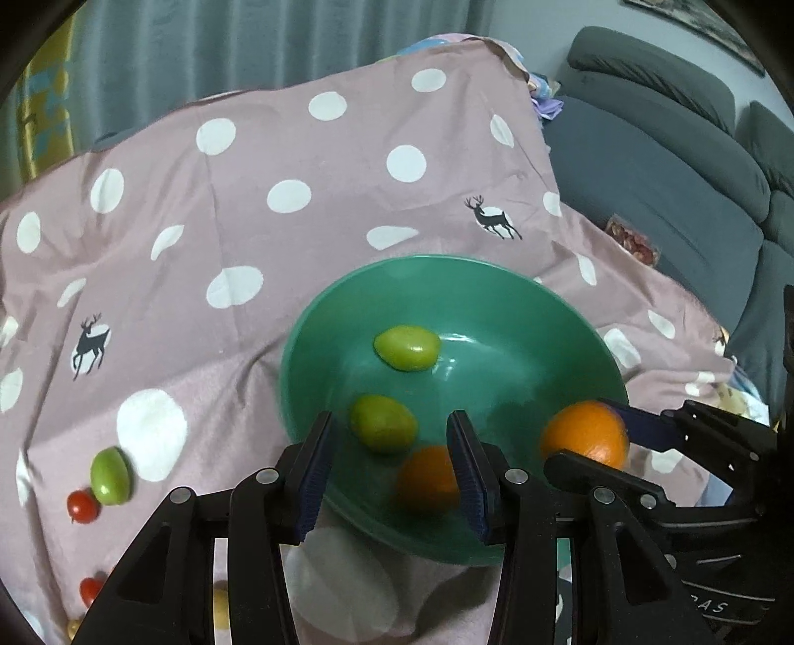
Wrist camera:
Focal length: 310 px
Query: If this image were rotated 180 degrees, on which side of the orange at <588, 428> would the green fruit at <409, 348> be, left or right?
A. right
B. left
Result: A
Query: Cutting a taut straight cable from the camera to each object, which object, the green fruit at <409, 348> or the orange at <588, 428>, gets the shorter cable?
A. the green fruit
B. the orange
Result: B
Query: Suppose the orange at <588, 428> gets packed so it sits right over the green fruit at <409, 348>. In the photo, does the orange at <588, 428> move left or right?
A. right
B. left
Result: B
